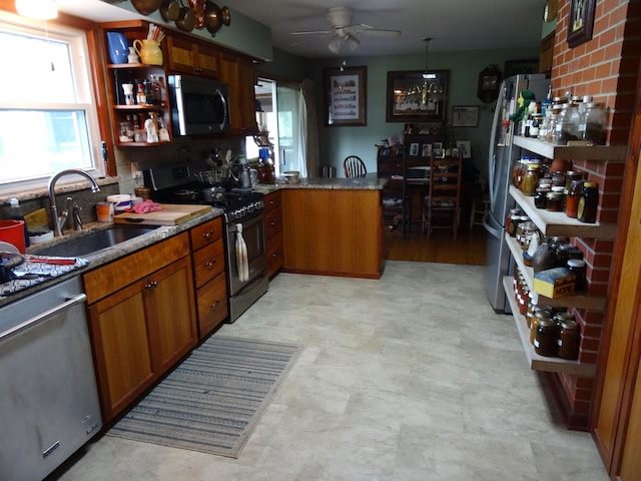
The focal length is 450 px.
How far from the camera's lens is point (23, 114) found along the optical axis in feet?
7.88

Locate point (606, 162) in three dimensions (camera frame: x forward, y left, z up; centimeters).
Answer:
(177, -114, 31)

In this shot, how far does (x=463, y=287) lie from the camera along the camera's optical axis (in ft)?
12.8

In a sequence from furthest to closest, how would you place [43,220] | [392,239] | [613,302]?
[392,239] > [43,220] > [613,302]

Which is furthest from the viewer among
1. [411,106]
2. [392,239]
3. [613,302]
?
[411,106]

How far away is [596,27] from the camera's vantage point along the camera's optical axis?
6.31 ft

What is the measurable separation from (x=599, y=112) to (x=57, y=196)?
2661 millimetres

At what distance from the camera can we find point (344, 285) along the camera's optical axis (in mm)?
4008

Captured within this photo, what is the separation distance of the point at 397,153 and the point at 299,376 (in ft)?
14.1

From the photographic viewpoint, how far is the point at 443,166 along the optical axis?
5.48 metres

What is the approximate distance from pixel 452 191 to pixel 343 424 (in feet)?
13.3

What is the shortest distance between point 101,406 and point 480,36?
17.4 ft

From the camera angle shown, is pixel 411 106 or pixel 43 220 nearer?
pixel 43 220

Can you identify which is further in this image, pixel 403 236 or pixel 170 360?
pixel 403 236

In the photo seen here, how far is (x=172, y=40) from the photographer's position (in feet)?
9.61

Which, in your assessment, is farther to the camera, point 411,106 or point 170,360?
point 411,106

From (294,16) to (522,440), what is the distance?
12.1 ft

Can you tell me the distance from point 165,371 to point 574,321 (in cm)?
211

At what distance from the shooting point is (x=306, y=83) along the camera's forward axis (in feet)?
21.0

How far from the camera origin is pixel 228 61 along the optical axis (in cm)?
371

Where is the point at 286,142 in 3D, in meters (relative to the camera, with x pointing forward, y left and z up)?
(6.34, 0.48, 1.39)

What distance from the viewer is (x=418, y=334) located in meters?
3.06

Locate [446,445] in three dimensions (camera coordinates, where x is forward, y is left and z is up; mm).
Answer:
(1988, -561, -914)
